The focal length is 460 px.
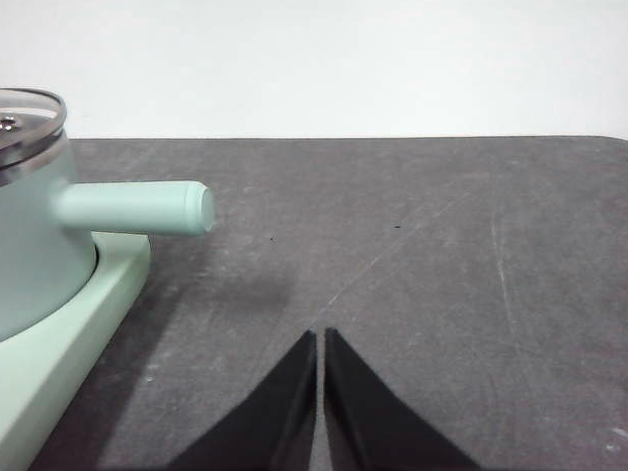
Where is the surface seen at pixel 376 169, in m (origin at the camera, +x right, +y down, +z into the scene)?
(0.082, -0.087, 0.603)

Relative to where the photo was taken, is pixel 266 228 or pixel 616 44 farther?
pixel 616 44

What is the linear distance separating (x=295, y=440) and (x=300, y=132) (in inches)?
26.00

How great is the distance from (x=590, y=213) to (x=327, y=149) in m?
0.350

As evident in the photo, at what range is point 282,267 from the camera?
40.3cm

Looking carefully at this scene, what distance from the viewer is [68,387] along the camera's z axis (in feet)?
0.788

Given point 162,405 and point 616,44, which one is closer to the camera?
point 162,405

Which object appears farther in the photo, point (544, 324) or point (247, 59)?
point (247, 59)

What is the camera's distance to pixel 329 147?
0.683m

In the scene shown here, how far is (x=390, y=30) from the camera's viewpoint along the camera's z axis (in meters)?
0.637

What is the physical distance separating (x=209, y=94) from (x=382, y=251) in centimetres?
41.8

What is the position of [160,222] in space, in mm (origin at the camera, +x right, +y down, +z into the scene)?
(-81, -7, 241)

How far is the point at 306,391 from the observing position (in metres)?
0.097

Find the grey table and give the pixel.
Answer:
(441, 257)

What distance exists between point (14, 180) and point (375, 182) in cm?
40.7

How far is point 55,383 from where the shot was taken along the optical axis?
0.228 m

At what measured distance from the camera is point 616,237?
0.442 metres

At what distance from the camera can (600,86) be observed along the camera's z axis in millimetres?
657
